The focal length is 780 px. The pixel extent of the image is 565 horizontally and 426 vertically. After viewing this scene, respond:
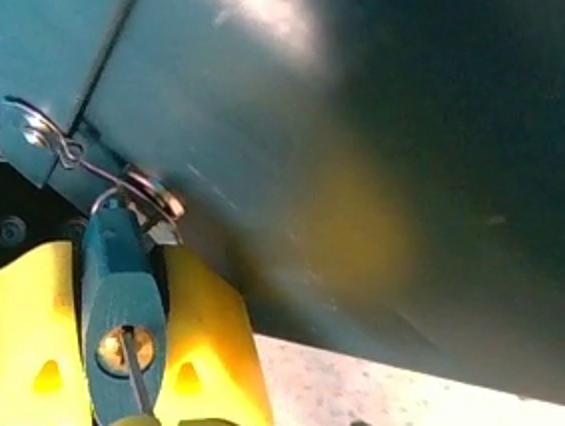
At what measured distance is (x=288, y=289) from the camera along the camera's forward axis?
0.12m

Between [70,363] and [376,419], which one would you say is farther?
[376,419]

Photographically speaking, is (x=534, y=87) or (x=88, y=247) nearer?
(x=534, y=87)

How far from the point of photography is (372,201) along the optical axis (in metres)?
0.07

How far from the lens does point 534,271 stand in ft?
0.22

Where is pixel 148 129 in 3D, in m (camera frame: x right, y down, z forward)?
(-0.017, -0.011, 0.097)

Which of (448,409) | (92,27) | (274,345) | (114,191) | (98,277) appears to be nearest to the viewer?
(92,27)

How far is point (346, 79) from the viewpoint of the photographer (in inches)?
2.40

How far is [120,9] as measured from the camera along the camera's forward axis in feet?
0.23

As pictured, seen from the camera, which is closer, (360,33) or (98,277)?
(360,33)

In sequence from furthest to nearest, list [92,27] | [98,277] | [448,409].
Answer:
1. [448,409]
2. [98,277]
3. [92,27]

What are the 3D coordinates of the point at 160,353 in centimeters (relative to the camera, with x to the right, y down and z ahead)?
(-1.7, 1.9, 10.8)

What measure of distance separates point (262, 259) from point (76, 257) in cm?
3.2

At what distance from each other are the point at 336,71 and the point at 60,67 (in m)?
0.05

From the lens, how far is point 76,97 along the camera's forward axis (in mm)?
101

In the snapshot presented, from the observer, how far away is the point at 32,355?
11.3cm

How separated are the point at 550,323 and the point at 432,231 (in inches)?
0.48

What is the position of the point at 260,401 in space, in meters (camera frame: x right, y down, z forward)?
(-0.004, 0.030, 0.129)

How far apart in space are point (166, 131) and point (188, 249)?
0.04m

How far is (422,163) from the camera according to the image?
6.4 centimetres

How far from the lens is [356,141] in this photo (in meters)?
0.07

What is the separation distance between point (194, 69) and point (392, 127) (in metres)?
0.02
